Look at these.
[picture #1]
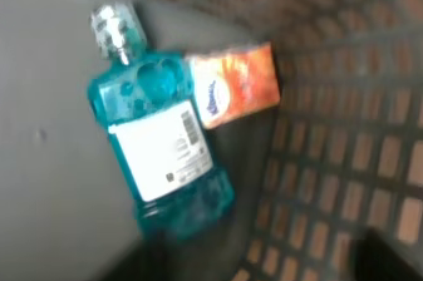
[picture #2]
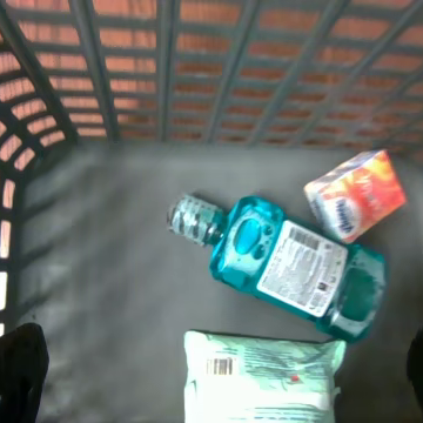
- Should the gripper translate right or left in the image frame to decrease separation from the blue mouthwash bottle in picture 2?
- Right.
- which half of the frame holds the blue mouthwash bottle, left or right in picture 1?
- Left.
